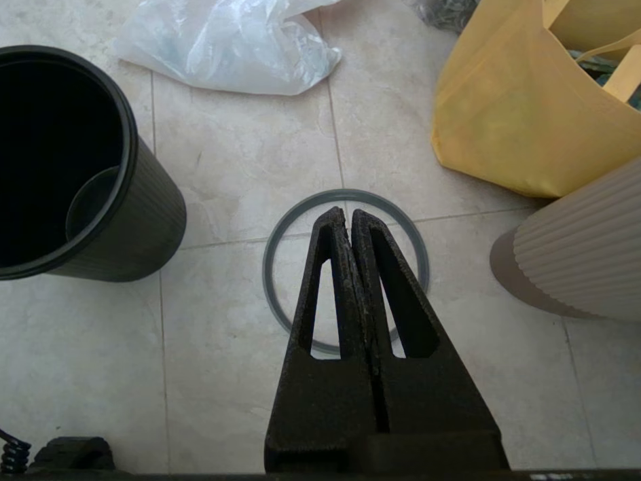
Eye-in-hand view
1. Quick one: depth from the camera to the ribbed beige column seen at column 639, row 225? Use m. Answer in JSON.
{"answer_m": 0.385}
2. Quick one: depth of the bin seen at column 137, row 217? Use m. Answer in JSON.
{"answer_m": 0.493}
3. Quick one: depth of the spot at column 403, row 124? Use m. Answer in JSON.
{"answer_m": 0.729}
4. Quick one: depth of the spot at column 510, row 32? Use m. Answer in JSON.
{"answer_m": 0.502}
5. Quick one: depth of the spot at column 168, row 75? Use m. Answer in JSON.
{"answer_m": 0.721}
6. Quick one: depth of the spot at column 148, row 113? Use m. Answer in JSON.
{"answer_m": 0.733}
